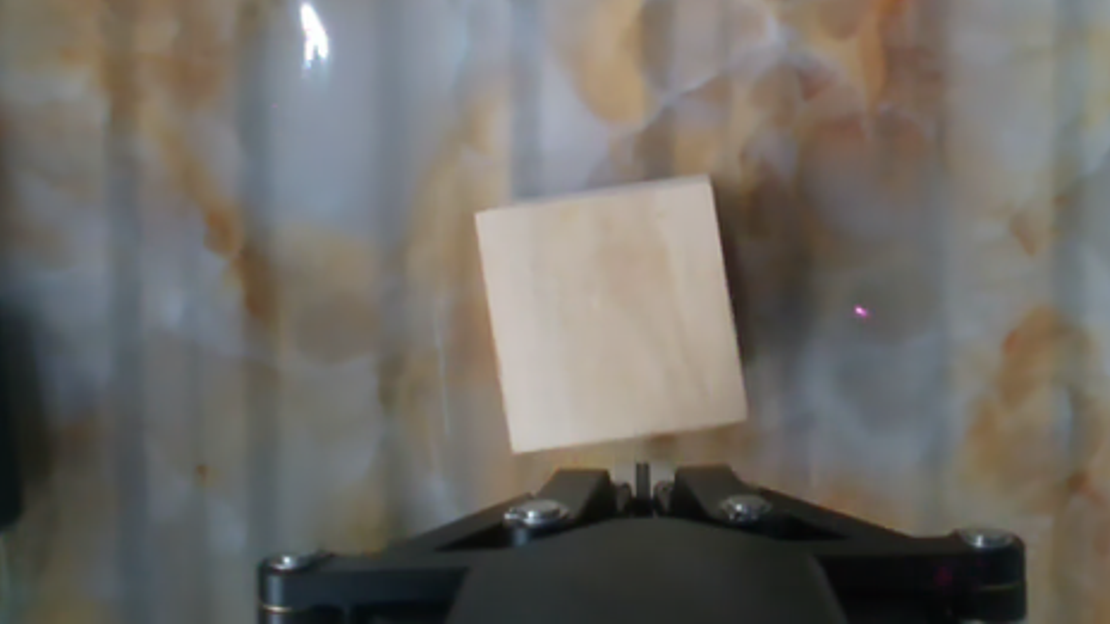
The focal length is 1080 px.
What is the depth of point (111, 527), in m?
0.33
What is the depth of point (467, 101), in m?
0.32
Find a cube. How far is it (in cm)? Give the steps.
Pixel: (611, 314)
Edges: (591, 193), (630, 438)
Size in the image = √((630 − 591)² + (438 − 193)²) = 248 px
Real size ≈ 6.1 cm
Depth = focal length × real size / size in the image = 1080 × 6.1 / 248 = 26.6 cm
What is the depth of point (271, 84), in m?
0.32
